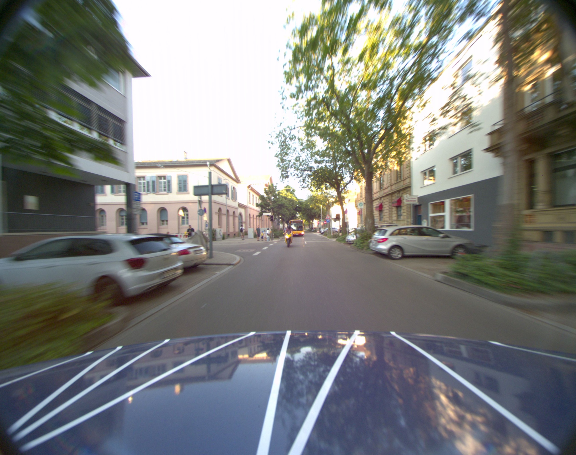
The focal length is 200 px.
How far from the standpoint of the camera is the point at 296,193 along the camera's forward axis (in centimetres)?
6971

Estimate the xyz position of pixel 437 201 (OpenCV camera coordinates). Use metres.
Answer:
(11.20, -2.13, 15.29)

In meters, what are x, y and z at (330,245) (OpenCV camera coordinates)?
(3.72, 1.38, 18.31)

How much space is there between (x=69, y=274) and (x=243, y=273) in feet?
14.7

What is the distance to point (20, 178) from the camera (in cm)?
871

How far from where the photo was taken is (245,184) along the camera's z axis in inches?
1442

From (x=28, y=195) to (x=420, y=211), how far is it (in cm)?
2557

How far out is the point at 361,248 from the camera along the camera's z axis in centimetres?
1247

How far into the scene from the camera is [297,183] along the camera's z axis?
25.3 meters

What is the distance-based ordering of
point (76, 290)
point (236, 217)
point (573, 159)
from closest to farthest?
point (76, 290)
point (573, 159)
point (236, 217)

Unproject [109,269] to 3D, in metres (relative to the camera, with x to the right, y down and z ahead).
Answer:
(-3.44, 0.75, 3.87)

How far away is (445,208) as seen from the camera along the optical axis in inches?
645

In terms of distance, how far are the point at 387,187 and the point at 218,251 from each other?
2015cm

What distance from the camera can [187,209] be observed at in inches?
910

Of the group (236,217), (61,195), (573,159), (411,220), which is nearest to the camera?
(573,159)

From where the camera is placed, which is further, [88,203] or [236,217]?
[236,217]

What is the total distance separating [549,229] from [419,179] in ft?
33.5

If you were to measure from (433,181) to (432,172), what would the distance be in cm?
90

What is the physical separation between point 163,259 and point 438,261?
34.8 feet

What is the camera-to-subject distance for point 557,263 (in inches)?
183

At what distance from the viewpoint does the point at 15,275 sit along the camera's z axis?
12.8ft

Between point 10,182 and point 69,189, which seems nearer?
point 10,182

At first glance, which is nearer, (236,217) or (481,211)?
(481,211)
